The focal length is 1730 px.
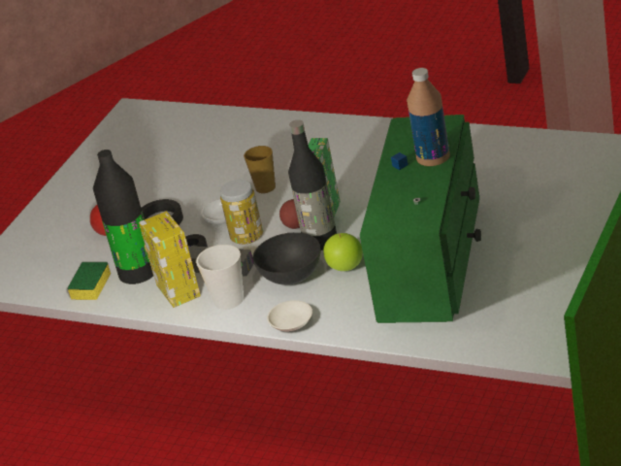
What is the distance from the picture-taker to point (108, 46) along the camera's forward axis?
6.59 metres

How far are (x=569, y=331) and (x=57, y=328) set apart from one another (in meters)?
2.45

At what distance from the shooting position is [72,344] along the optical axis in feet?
17.06

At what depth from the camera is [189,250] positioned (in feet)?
12.27

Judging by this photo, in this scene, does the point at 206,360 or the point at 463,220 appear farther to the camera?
the point at 206,360

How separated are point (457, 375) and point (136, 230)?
4.616ft

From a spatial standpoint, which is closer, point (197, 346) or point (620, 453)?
point (620, 453)

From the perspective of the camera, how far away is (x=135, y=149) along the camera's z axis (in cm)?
420.5

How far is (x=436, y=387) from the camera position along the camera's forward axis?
4748mm

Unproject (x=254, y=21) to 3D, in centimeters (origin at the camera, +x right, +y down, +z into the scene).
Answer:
(-21.7, -82.0, 671.0)

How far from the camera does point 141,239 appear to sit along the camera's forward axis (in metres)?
3.69

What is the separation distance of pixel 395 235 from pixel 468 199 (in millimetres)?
319

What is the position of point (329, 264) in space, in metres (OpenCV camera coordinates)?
(0.040, 0.066, 3.626)

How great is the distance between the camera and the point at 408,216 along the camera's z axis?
3385mm

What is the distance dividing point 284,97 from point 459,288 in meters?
2.82

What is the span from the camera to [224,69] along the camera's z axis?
643.9cm

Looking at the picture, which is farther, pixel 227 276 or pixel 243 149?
pixel 243 149
